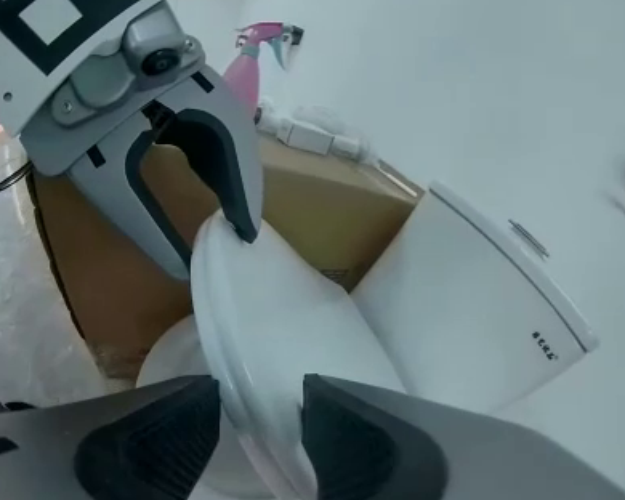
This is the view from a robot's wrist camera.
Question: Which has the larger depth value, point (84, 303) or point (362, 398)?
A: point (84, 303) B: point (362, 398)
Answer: A

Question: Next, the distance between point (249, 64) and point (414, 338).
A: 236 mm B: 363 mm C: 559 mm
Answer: C

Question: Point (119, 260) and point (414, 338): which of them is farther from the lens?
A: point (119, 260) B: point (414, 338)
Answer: B

